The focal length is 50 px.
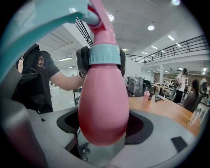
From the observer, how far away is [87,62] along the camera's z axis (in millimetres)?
63

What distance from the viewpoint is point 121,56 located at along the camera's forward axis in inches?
2.63

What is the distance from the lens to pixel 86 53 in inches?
2.36

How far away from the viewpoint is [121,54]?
6.6 centimetres
